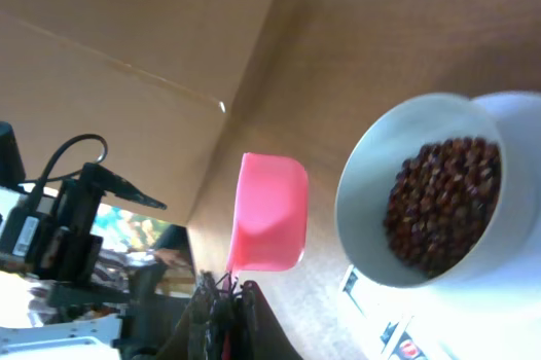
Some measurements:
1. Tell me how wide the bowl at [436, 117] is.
Around 11.5 centimeters.
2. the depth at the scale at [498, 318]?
Around 18.0 centimeters.
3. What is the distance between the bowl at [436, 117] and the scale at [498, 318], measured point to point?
Around 12.0 centimeters.
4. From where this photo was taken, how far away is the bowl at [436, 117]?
Around 21.3 centimeters.
